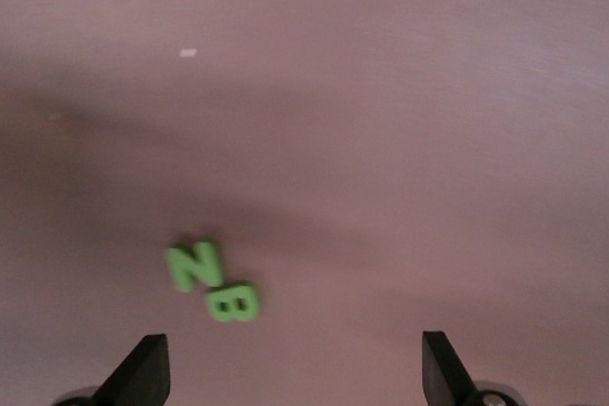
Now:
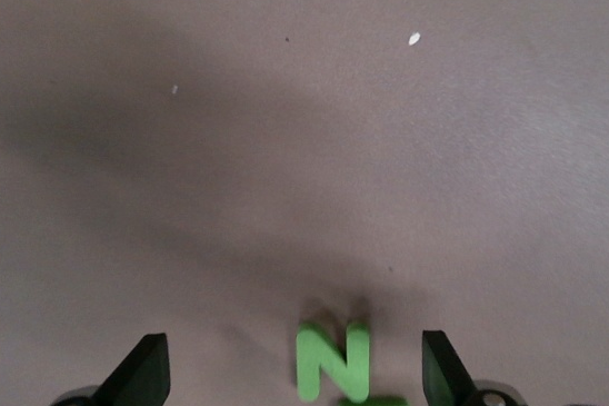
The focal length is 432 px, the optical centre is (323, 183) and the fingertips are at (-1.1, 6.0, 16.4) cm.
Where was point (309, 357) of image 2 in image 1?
[180, 267]
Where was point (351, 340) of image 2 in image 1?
[202, 248]
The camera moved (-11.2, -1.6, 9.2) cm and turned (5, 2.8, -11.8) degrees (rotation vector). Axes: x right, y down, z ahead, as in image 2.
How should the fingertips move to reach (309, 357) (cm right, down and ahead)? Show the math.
Match in image 1: (180, 267)
Lens distortion: small
Without the rotation = (180, 267) rotated by (-5, -2.8, 11.8) degrees = (135, 274)
Disparity in x = 135 - 309 = -174 px
Pixels from centre = 135 - 323 = -188 px
Depth = (focal length * move right - pixels from centre * move ahead) / disparity = (432 * (-11.2) - (-188) * 9.2) / (-174) = (-4838.4 - (-1729.6)) / (-174) = -3108.8 / (-174) = 17.9 cm
Right of the camera = (x - centre x) * depth / focal length = (309 - 323) * 17.9 / 432 = -0.6 cm
Down from the camera = (y - centre y) * depth / focal length = (357 - 183) * 17.9 / 432 = 7.2 cm
From the fingertips = (right, down, depth) - fingertips = (-0.6, 7.2, 17.9) - (-1.1, 6.0, 16.4) = (0.5, 1.2, 1.5) cm
Between the fingers? maybe
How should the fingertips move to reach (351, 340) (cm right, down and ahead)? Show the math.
Match in image 1: (202, 248)
Lens distortion: small
Without the rotation = (202, 248) rotated by (-5, -2.8, 11.8) degrees = (162, 259)
Disparity in x = 162 - 351 = -189 px
Pixels from centre = 162 - 323 = -161 px
Depth = (focal length * move right - pixels from centre * move ahead) / disparity = (432 * (-11.2) - (-161) * 9.2) / (-189) = (-4838.4 - (-1481.2)) / (-189) = -3357.2 / (-189) = 17.8 cm
Right of the camera = (x - centre x) * depth / focal length = (351 - 323) * 17.8 / 432 = 1.2 cm
Down from the camera = (y - centre y) * depth / focal length = (340 - 183) * 17.8 / 432 = 6.5 cm
From the fingertips = (right, down, depth) - fingertips = (1.2, 6.5, 17.8) - (-1.1, 6.0, 16.4) = (2.3, 0.5, 1.4) cm
Between the fingers? maybe
